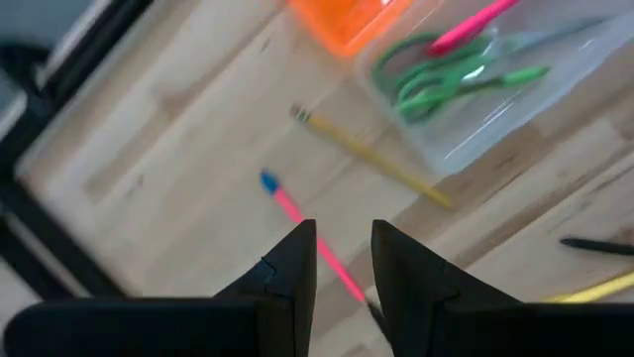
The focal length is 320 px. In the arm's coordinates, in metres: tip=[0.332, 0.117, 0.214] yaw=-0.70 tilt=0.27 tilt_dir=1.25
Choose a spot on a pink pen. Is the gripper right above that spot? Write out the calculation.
Pink pen: at (466, 31)
Going straight down, the gripper lands at: (352, 180)
Error right in the picture ≈ 0.100 m
Error up in the picture ≈ 0.135 m
Picture right, in the arm's axes = (cos(yaw), sin(yaw)) = (cos(-0.70), sin(-0.70)) = (0.765, -0.644)
Picture up, in the arm's axes = (-sin(yaw), cos(yaw)) = (0.644, 0.765)
Move = error right × picture right + error up × picture up = 0.100 × (0.765, -0.644) + 0.135 × (0.644, 0.765) = (0.163, 0.039) m
New position = tip + move = (0.332, 0.117) + (0.163, 0.039) = (0.495, 0.156) m
Length of the move = √(0.163² + 0.039²) = 0.168 m
Lined up (within 0.02 m)? 0.168 ≥ 0.02, so no
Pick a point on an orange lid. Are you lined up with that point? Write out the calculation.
Orange lid: at (347, 23)
Going straight down, the gripper lands at: (352, 180)
Error right in the picture ≈ -0.005 m
Error up in the picture ≈ 0.145 m
Picture right, in the arm's axes = (cos(yaw), sin(yaw)) = (cos(-0.70), sin(-0.70)) = (0.765, -0.644)
Picture up, in the arm's axes = (-sin(yaw), cos(yaw)) = (0.644, 0.765)
Move = error right × picture right + error up × picture up = -0.005 × (0.765, -0.644) + 0.145 × (0.644, 0.765) = (0.090, 0.114) m
New position = tip + move = (0.332, 0.117) + (0.090, 0.114) = (0.422, 0.231) m
Length of the move = √(0.090² + 0.114²) = 0.145 m
Lined up (within 0.02 m)? 0.145 ≥ 0.02, so no
